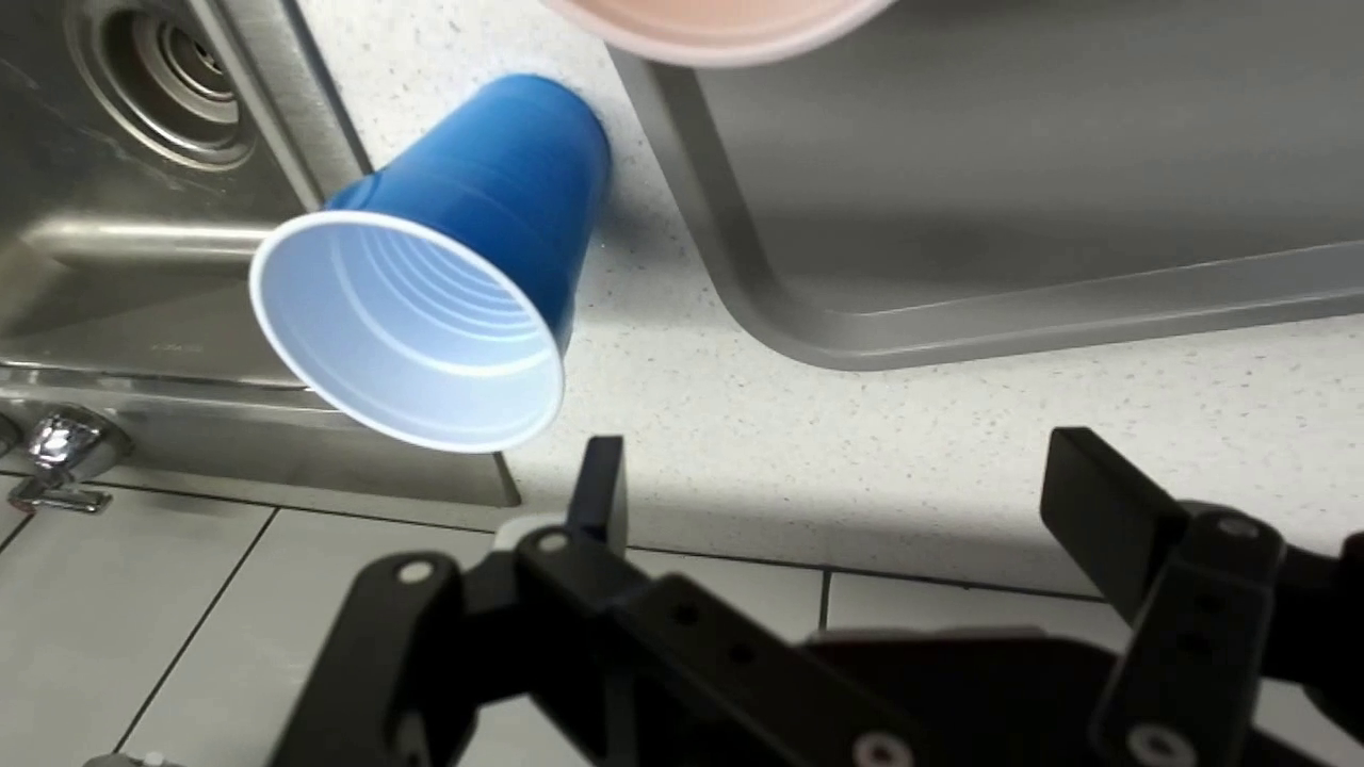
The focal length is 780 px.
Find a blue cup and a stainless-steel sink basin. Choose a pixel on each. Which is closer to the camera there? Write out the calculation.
Blue cup: at (413, 283), depth: about 27.1 cm
Stainless-steel sink basin: at (177, 136), depth: about 52.7 cm
Compare the depths: 27.1 < 52.7
Closer to the camera: blue cup
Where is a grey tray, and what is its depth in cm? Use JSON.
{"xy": [1025, 177], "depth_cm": 27.3}
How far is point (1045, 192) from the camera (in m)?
0.275
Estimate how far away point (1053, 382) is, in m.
0.344
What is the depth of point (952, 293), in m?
0.315
